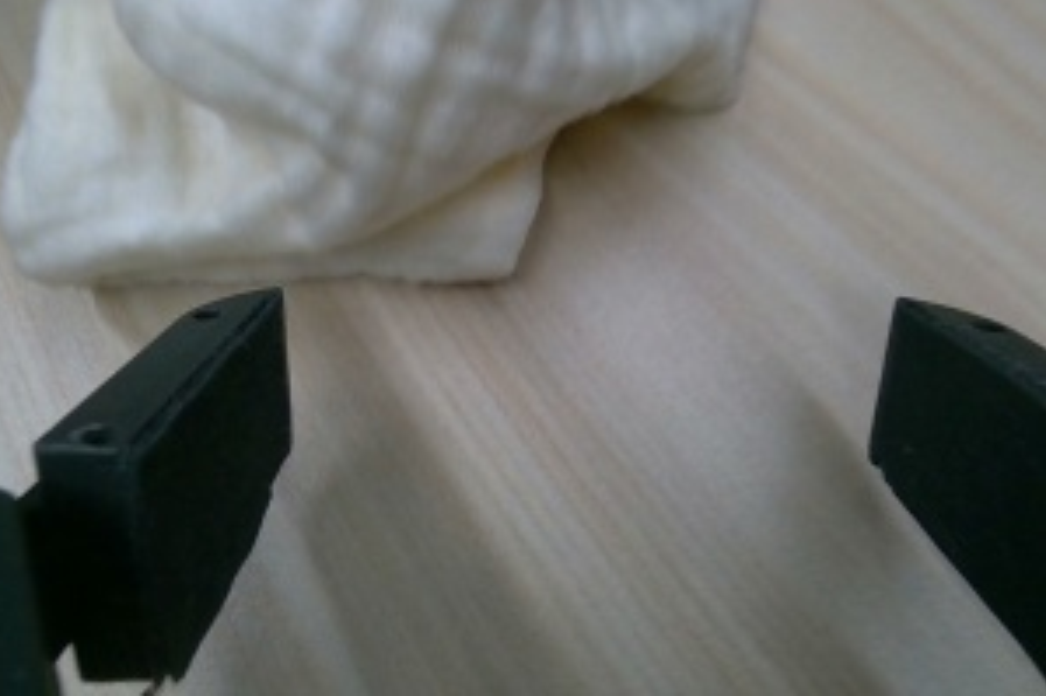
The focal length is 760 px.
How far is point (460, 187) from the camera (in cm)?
11.3
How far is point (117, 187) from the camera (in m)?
0.113
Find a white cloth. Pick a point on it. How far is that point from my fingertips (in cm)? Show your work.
Where the fingertips would meet: pixel (566, 320), depth: about 11.2 cm
White cloth: pixel (341, 22), depth: about 9.3 cm
Ahead = object depth - fingertip depth = 9.3 - 11.2 = -1.9 cm
Right of the fingertips: about -2.9 cm
Down from the fingertips: about -3.8 cm
Straight-line distance = sqrt(ahead^2 + right^2 + down^2) = sqrt((-1.9)^2 + (-2.9)^2 + (-3.8)^2) = 5.1 cm
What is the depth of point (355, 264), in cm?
11.9
